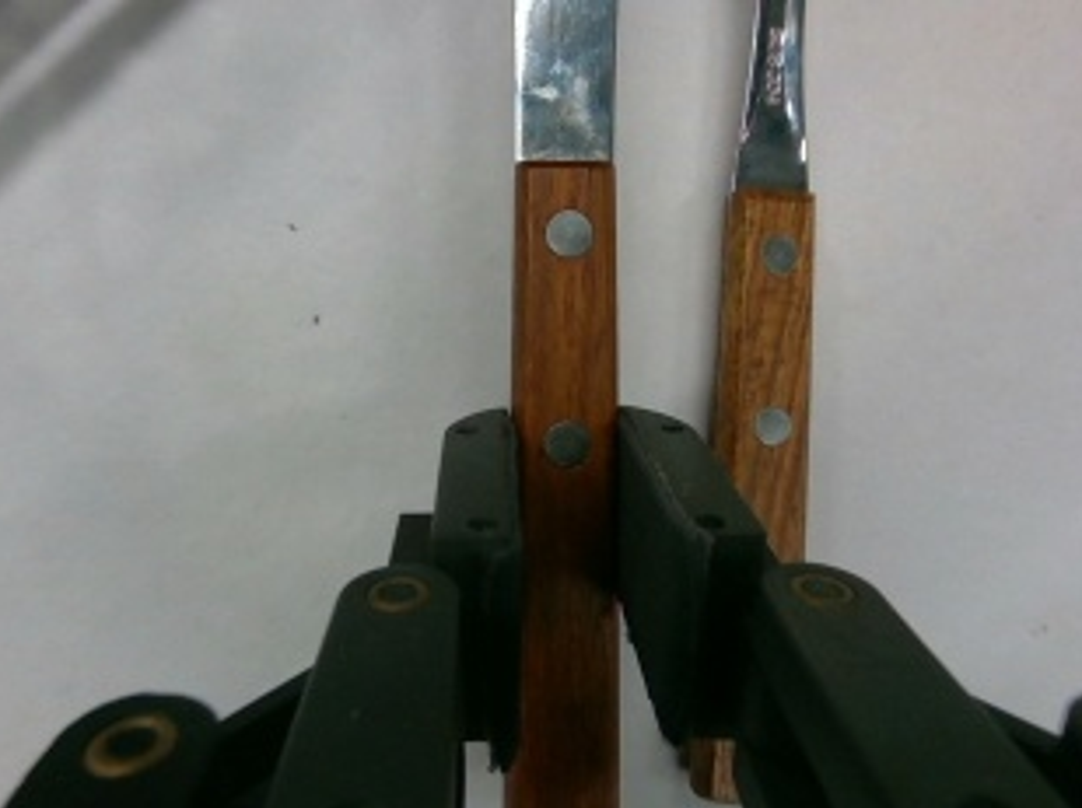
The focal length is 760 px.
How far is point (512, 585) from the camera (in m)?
0.070
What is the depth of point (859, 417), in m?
0.130
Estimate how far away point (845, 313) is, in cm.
13.0
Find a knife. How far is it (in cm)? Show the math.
Position in the image: (565, 330)
Endpoints: (516, 419), (614, 419)
Apparent size = 614 - 516 = 98 px
Actual size ≈ 1.1 cm
Depth = focal length · actual size / apparent size = 760 · 1.1 / 98 = 8.5 cm
